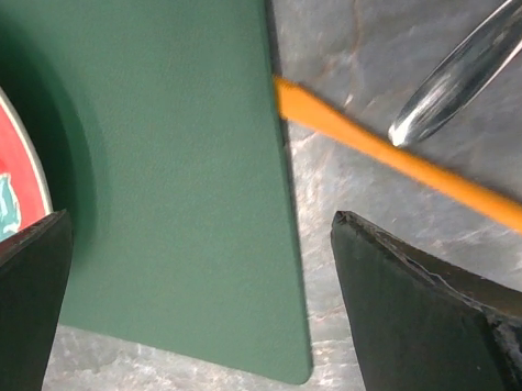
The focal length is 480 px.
What is the Euclidean distance from the gripper fingertips to the thin orange stick located at (303, 109)?
approx 69mm
